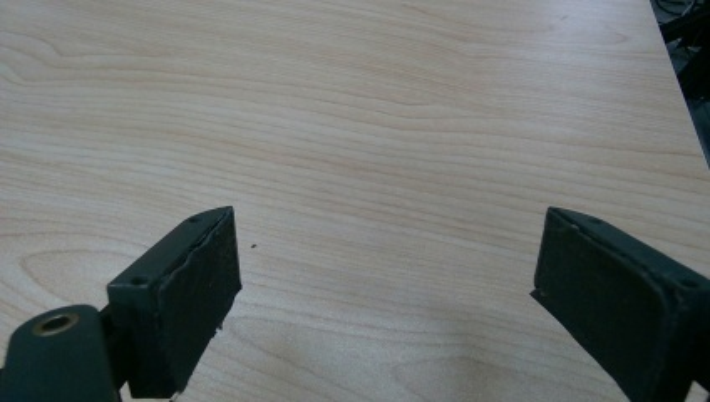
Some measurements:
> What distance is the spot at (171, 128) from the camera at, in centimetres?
18.1 cm
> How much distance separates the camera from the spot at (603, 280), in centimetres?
7.2 cm
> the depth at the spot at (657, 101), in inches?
7.4 in
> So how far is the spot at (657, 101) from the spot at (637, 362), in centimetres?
18.0 cm
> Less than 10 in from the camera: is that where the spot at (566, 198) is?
Yes
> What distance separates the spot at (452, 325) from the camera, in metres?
0.125 m
